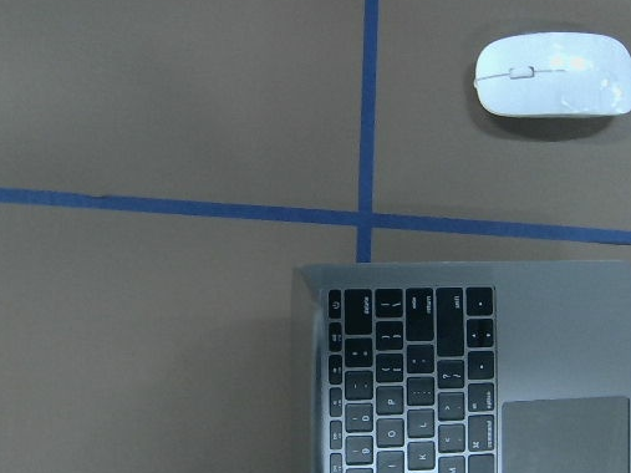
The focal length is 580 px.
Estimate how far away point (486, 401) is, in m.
0.30
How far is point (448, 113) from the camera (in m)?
0.41
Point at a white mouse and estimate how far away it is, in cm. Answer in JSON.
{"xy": [538, 75], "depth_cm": 38.9}
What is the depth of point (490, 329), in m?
0.30
